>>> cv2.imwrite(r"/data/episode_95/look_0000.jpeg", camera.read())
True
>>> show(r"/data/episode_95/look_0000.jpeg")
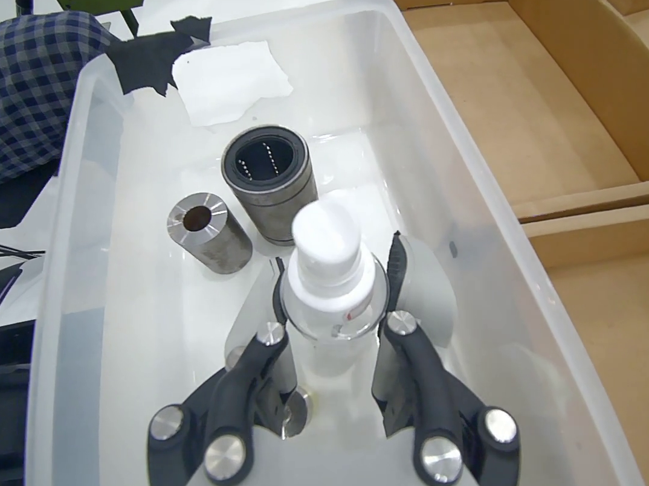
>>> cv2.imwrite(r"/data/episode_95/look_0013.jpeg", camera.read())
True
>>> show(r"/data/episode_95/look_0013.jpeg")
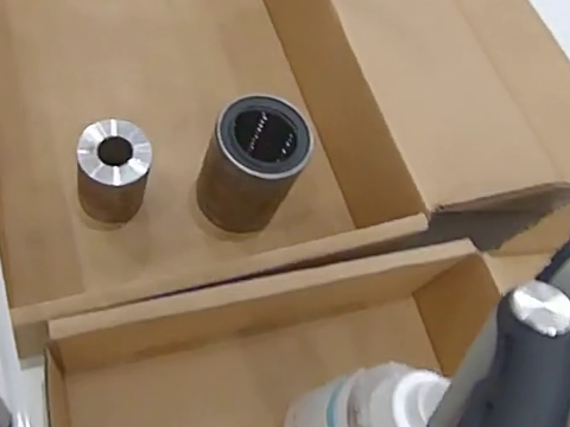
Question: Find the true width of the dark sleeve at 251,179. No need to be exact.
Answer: 5 centimetres

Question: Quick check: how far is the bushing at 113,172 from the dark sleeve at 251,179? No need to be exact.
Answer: 7 centimetres

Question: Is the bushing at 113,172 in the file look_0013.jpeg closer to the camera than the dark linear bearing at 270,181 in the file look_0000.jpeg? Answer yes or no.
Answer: No

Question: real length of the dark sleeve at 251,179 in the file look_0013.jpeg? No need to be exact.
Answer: 8 centimetres

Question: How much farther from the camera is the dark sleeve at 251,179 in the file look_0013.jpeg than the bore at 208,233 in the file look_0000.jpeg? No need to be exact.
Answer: 12 centimetres

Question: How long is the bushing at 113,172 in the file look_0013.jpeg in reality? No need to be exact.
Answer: 6 centimetres

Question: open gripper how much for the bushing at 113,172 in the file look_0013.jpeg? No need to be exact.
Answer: 4 centimetres

